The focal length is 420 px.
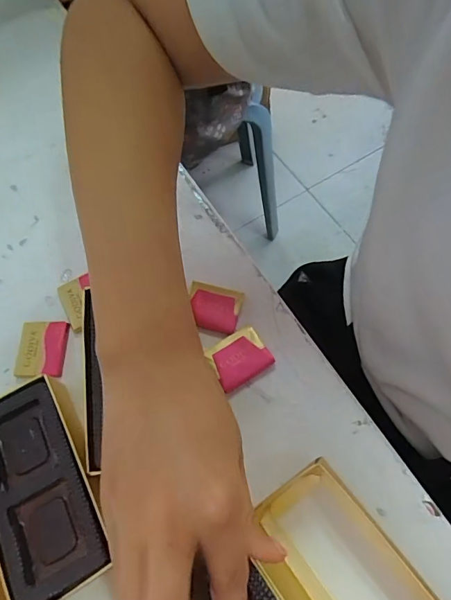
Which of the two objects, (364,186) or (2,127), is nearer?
(2,127)

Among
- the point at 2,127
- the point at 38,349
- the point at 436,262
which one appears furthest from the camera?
the point at 2,127

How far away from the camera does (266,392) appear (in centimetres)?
27.2

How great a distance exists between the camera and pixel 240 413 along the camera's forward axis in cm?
26.8

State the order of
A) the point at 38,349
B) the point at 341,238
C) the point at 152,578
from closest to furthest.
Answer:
the point at 152,578 < the point at 38,349 < the point at 341,238

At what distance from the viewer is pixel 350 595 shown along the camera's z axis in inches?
8.77

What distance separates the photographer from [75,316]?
298mm

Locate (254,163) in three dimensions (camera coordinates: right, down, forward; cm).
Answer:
(8.6, -40.8, 124.3)

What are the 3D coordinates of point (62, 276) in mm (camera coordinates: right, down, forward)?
(-126, -18, 323)

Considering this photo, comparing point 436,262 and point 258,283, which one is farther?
point 258,283

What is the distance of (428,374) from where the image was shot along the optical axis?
0.977 ft

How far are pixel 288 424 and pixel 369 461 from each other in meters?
0.052

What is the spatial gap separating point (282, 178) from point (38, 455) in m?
1.101

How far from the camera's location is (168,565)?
0.156 metres

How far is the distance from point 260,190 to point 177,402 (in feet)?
3.581

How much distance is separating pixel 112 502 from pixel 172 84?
0.217 metres

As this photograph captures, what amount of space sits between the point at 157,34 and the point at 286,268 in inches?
36.68

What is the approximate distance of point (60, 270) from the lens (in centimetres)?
32.5

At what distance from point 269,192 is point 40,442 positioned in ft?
3.495

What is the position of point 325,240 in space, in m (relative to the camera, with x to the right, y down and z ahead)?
(0.280, -0.166, 1.166)

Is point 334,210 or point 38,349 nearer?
point 38,349

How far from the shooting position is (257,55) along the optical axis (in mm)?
208

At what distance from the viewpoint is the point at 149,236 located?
21.5cm
